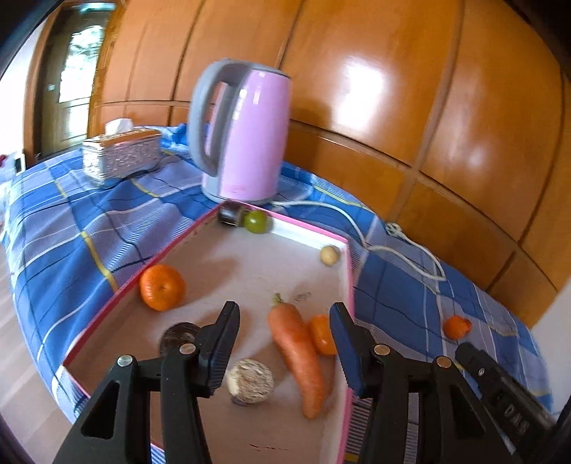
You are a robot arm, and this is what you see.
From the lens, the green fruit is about 29 cm away.
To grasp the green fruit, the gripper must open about 3 cm.
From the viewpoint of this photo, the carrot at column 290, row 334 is 16 cm away.
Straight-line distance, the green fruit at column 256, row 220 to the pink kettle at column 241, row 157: 11 cm.
